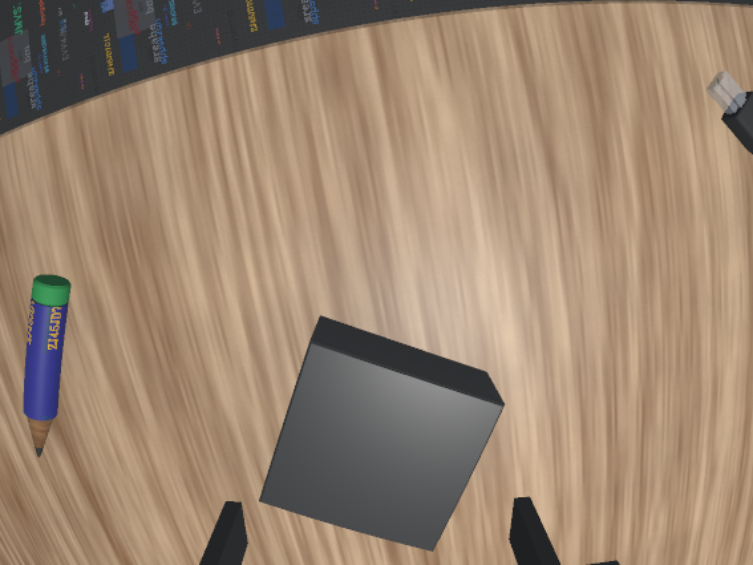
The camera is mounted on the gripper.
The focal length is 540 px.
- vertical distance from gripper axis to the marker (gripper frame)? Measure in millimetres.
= 24 up
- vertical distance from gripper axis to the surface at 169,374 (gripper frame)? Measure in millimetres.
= 11 up
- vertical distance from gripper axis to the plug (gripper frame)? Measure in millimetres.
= 127 up
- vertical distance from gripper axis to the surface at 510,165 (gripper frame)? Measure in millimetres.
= 97 up
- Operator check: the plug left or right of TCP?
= right
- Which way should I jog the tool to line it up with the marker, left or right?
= left
